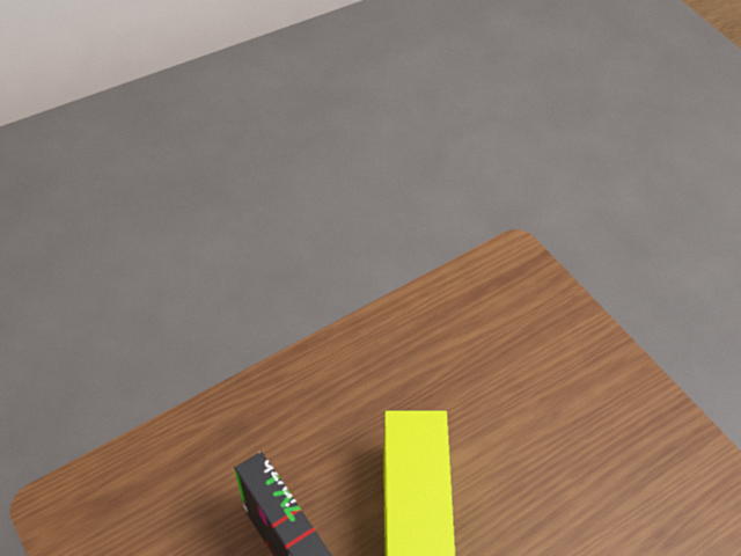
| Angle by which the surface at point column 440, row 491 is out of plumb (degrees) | 90 degrees |
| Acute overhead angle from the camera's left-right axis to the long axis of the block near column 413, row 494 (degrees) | 90 degrees |
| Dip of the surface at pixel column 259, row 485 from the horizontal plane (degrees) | 0 degrees |
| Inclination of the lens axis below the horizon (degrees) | 54 degrees |
